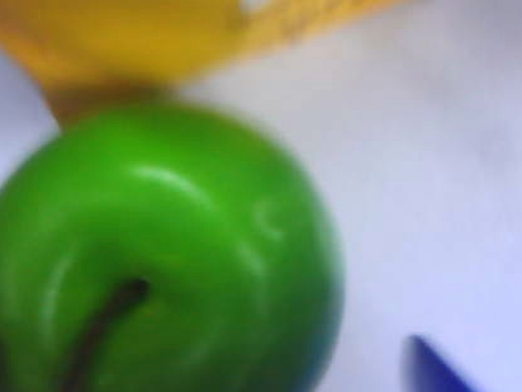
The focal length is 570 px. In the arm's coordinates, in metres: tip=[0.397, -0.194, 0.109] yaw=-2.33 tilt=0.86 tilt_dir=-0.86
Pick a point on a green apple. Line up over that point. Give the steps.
Green apple: pixel (152, 258)
Where the gripper would land: (195, 342)
Gap right in the picture ~ -0.007 m
Gap up in the picture ~ 0.012 m
Picture right, in the arm's axes = (cos(yaw), sin(yaw)) = (cos(-2.33), sin(-2.33)) = (-0.688, -0.725)
Picture up, in the arm's axes = (-sin(yaw), cos(yaw)) = (0.725, -0.688)
Move = gap right * picture right + gap up * picture up = -0.007 * (-0.688, -0.725) + 0.012 * (0.725, -0.688) = (0.014, -0.003) m
New position = tip + move = (0.397, -0.194) + (0.014, -0.003) = (0.411, -0.197) m
Length of the move = sqrt(0.014**2 + (-0.003)**2) = 0.014 m
Lined up before moving (within 0.02 m)? 0.014 < 0.02, so yes
